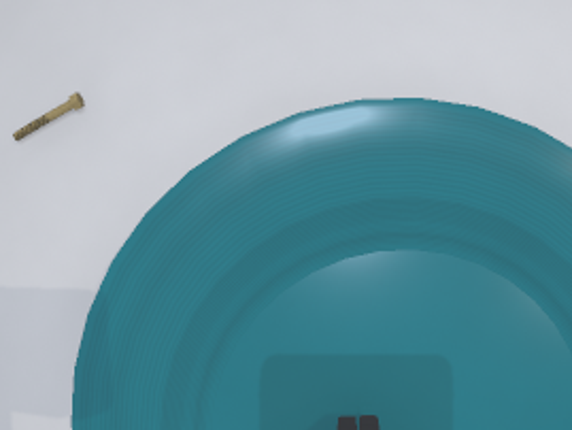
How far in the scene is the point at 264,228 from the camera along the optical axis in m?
0.166

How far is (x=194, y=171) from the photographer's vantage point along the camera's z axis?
6.59 inches

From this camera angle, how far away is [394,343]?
16.1cm

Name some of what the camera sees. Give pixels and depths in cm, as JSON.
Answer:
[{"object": "bolt", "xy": [49, 116], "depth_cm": 19.0}, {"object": "plate", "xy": [422, 326], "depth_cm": 16.1}]

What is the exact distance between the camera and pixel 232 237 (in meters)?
0.166

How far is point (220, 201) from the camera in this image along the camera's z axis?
16.7 centimetres

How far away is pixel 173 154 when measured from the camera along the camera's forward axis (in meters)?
0.185
